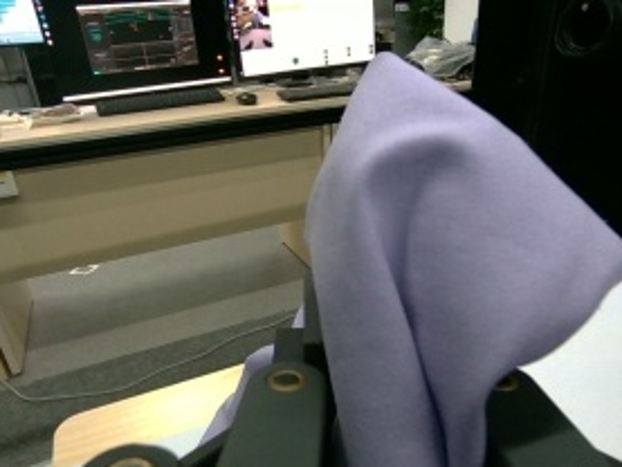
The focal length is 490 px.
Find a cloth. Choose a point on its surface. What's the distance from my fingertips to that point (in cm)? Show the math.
Where the fingertips would meet: pixel (361, 302), depth ≈ 11.4 cm
Cloth: pixel (441, 292), depth ≈ 6.7 cm
Ahead = object depth − fingertip depth = 6.7 − 11.4 = -4.7 cm
Right of the fingertips ≈ 0.7 cm
Down from the fingertips ≈ -0.4 cm
Straight-line distance = √(ahead² + right² + down²) = √((-4.7)² + 0.7² + (-0.4)²) = 4.8 cm
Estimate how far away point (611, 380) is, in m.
0.482
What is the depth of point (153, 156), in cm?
151.7
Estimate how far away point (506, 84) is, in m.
1.395
